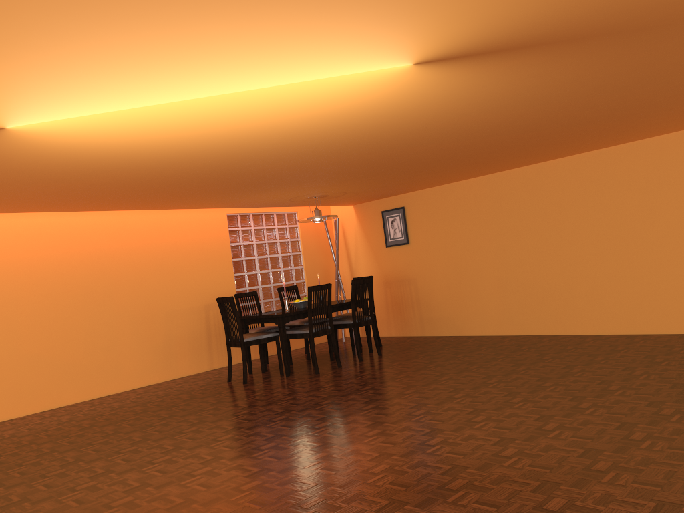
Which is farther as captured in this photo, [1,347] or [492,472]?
[1,347]

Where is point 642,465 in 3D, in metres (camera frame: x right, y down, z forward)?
(1.19, 0.83, 2.35)

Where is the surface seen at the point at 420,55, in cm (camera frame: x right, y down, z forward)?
(31, -78, 231)

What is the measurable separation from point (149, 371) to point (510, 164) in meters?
4.12

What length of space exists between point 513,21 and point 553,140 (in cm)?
279

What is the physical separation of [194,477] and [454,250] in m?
4.39

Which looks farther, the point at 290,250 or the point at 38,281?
the point at 290,250

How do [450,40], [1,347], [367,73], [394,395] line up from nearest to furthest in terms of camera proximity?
1. [450,40]
2. [367,73]
3. [394,395]
4. [1,347]

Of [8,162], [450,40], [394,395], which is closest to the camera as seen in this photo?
[450,40]

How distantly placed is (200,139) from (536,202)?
385cm

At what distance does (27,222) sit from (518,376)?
4379mm

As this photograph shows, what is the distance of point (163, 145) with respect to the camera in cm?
322

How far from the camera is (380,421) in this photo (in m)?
3.50

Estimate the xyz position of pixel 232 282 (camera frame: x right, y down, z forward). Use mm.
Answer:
(-1251, 295, 6785)

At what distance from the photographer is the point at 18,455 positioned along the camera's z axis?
12.4ft

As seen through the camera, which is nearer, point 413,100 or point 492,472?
point 492,472

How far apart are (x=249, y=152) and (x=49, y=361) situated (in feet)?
10.1

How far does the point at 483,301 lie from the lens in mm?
6433

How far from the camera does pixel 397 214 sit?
717 centimetres

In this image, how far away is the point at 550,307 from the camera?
19.4 ft

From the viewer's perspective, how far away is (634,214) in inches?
208

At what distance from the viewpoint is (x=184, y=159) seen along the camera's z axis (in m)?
3.66

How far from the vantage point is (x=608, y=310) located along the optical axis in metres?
5.51
